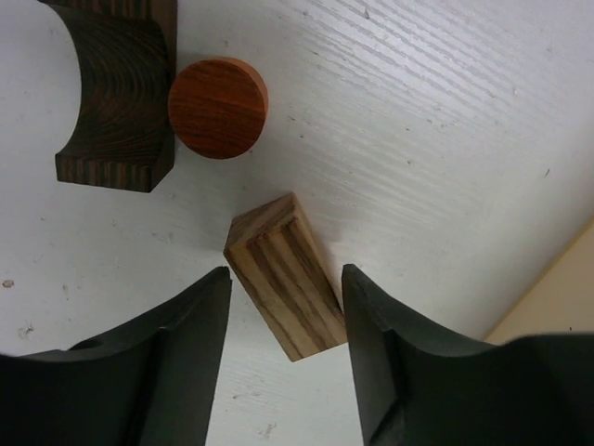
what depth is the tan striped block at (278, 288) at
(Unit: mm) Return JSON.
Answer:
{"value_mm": 135}
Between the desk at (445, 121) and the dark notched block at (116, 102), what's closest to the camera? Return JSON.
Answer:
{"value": "dark notched block"}
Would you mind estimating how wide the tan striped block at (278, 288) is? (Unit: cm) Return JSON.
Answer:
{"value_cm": 3.0}
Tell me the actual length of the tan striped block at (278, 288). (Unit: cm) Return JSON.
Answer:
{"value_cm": 6.4}
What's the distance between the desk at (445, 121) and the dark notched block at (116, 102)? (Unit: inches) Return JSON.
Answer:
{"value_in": 4.7}
